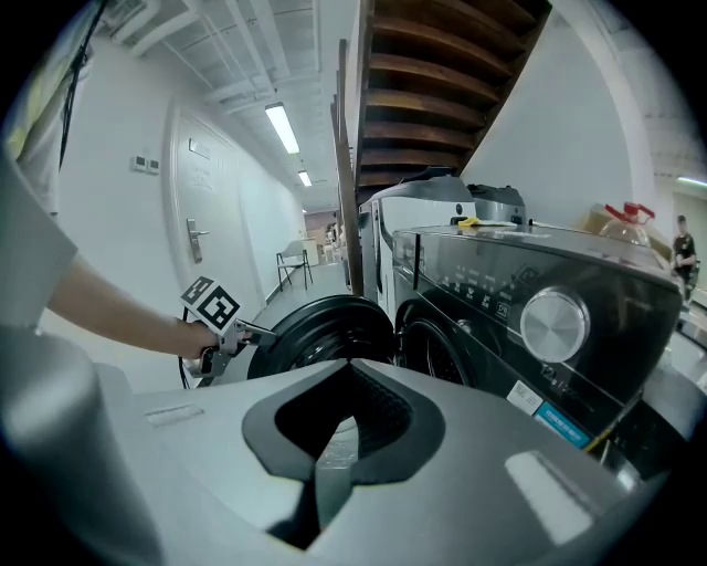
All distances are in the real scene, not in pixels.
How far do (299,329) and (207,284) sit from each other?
0.19 m

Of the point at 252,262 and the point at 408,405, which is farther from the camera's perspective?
the point at 252,262

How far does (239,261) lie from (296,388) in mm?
2043

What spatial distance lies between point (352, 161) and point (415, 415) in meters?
1.84

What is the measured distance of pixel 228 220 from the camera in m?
1.48

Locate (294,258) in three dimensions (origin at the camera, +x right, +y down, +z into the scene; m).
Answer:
(-0.983, -0.380, 2.745)

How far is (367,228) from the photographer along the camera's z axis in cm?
102.4

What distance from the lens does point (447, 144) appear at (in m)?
1.14

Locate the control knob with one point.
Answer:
(555, 322)

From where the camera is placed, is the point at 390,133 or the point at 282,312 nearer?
the point at 390,133

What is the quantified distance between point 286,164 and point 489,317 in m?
4.13

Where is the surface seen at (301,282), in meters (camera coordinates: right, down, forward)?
(-0.941, 0.037, 2.998)

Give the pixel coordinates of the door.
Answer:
(315,333)

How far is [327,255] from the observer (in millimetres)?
4010

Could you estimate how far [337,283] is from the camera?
8.720ft

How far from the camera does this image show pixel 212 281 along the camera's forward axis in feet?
0.68

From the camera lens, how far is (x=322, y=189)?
3.83 meters

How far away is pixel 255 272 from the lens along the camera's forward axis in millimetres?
2006
